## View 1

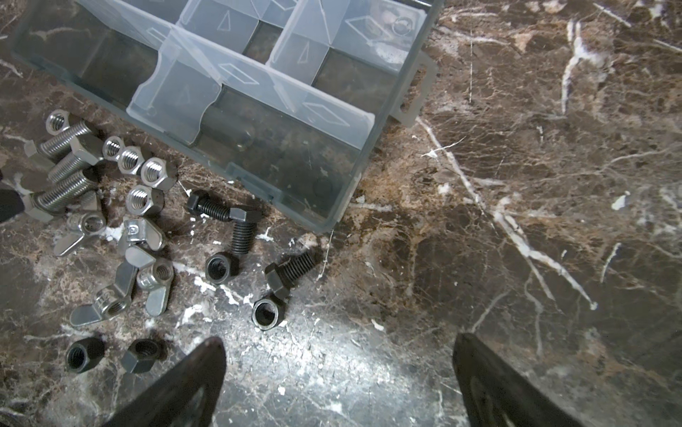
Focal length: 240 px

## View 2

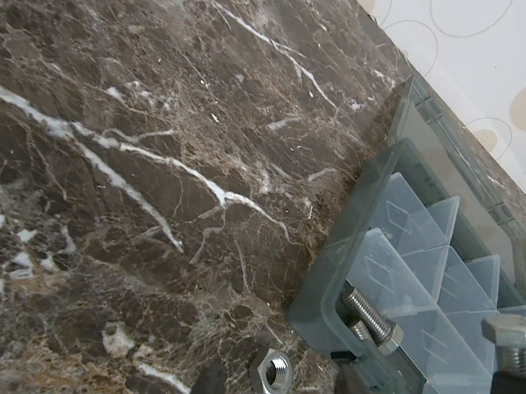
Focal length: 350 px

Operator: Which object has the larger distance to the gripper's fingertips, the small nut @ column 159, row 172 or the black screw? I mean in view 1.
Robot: The small nut.
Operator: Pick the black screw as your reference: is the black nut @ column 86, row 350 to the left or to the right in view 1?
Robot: Left.
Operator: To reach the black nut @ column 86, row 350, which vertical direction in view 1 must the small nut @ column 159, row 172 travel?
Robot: Down.
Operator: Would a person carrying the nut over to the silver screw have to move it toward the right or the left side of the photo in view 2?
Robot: Right.
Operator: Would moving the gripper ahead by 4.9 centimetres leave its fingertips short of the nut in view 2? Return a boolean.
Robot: True
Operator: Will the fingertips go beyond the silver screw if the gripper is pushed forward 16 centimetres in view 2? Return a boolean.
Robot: True
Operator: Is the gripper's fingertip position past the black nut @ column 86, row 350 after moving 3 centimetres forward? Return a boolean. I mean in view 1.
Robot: False
